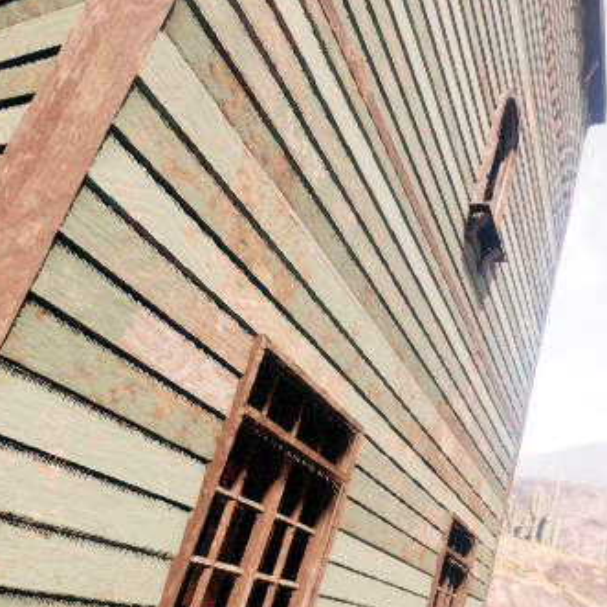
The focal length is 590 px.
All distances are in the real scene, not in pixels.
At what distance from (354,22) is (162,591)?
10.1 feet

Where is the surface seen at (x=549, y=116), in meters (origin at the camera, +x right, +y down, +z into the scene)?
(3.16, -2.36, 8.07)

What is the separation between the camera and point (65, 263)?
1.89 metres

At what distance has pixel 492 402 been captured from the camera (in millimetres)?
6992

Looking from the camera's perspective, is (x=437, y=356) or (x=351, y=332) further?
(x=437, y=356)

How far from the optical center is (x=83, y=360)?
1957 mm

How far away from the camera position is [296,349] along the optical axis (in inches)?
123

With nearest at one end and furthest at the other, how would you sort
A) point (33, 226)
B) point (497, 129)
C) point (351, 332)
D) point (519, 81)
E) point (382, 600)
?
1. point (33, 226)
2. point (351, 332)
3. point (382, 600)
4. point (497, 129)
5. point (519, 81)

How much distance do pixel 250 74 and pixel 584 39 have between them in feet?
29.0

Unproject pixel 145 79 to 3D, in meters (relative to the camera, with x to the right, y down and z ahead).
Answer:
(-0.56, -0.77, 2.13)

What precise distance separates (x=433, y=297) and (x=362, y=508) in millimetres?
1834

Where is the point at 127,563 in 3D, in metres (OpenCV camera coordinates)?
(-0.69, 1.02, 2.17)

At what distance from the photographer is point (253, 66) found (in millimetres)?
2681

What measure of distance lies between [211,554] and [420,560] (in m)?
3.14

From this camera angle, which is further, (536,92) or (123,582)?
(536,92)

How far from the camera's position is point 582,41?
9.63 meters

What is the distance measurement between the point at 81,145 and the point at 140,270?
474 millimetres

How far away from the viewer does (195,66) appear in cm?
238

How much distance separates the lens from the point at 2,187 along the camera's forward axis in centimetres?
175

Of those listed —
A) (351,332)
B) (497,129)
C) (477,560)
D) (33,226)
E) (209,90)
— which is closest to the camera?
(33,226)

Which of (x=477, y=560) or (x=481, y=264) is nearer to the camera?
(x=481, y=264)

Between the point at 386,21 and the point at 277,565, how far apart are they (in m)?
3.30

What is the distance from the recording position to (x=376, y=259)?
12.9 feet
